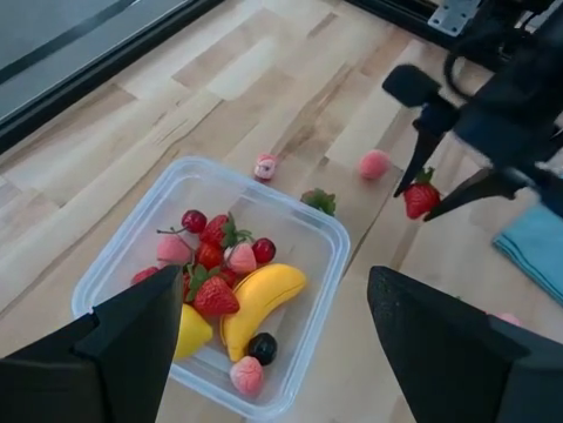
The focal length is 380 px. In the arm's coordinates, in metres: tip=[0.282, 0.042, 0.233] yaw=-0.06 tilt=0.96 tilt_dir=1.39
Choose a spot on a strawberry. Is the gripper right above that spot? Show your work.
Strawberry: pixel (422, 201)
Where the gripper would land: (210, 400)
Error right in the picture: about 0.192 m
Error up in the picture: about 0.171 m
Picture right, in the arm's axes = (cos(yaw), sin(yaw)) = (cos(-0.06), sin(-0.06)) = (0.998, -0.060)
Picture up, in the arm's axes = (-sin(yaw), cos(yaw)) = (0.060, 0.998)
Move = error right * picture right + error up * picture up = 0.192 * (0.998, -0.060) + 0.171 * (0.060, 0.998) = (0.202, 0.159) m
Goal = tip + move = (0.282, 0.042) + (0.202, 0.159) = (0.484, 0.201) m
Distance to move = sqrt(0.202^2 + 0.159^2) = 0.257 m
Lined up (within 0.02 m)? 0.257 >= 0.02, so no
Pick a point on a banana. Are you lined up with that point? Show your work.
Banana: pixel (260, 302)
Where the gripper would land: (210, 400)
Error right in the picture: about 0.046 m
Error up in the picture: about 0.088 m
Picture right, in the arm's axes = (cos(yaw), sin(yaw)) = (cos(-0.06), sin(-0.06)) = (0.998, -0.060)
Picture up, in the arm's axes = (-sin(yaw), cos(yaw)) = (0.060, 0.998)
Move = error right * picture right + error up * picture up = 0.046 * (0.998, -0.060) + 0.088 * (0.060, 0.998) = (0.051, 0.085) m
Goal = tip + move = (0.282, 0.042) + (0.051, 0.085) = (0.333, 0.127) m
Distance to move = sqrt(0.051^2 + 0.085^2) = 0.099 m
Lined up (within 0.02 m)? 0.099 >= 0.02, so no
